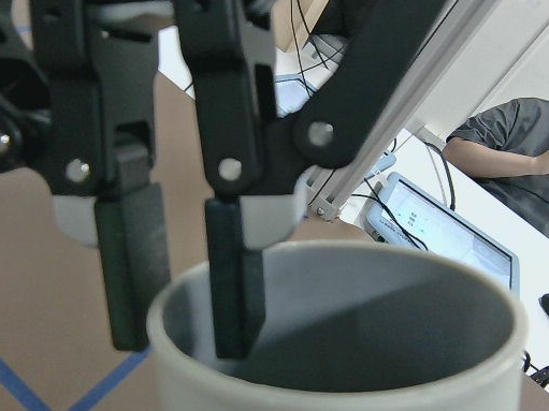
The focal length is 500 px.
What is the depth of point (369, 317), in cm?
16.0
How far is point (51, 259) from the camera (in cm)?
39.8
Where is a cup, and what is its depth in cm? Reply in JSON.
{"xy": [385, 362], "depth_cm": 16.0}
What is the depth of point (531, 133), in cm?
139.4
